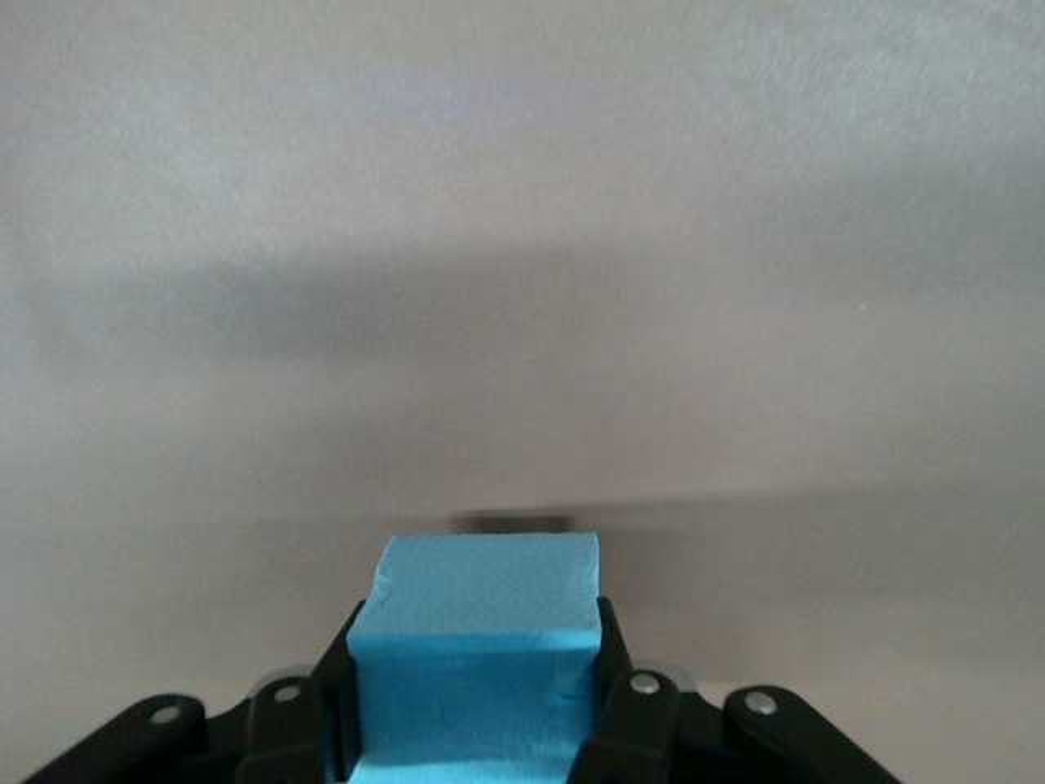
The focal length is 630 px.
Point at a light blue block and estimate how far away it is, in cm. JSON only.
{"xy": [477, 632], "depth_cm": 12.0}
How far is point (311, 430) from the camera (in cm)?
19.3
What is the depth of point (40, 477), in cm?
20.9
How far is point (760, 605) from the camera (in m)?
0.191
